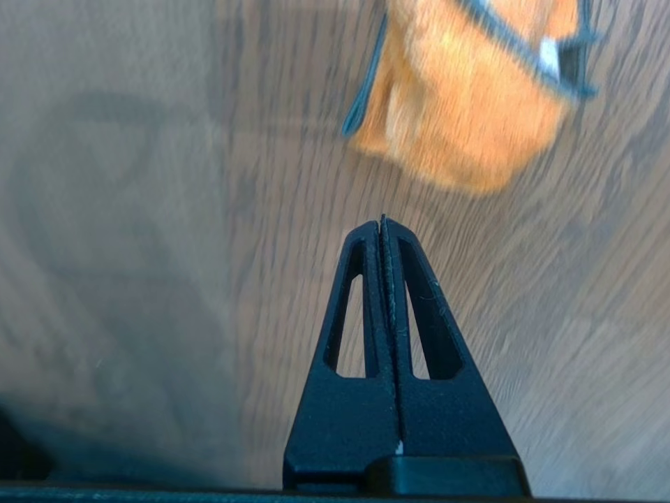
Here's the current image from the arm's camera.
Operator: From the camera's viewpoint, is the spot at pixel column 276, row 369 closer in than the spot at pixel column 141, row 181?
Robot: no
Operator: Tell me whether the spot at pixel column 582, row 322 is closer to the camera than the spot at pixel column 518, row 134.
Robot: no
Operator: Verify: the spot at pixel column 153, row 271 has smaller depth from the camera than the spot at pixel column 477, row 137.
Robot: no
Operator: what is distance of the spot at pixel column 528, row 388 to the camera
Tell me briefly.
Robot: Approximately 39 centimeters.
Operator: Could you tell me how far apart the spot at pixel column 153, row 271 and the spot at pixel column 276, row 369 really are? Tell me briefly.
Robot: About 13 centimeters, straight-line.
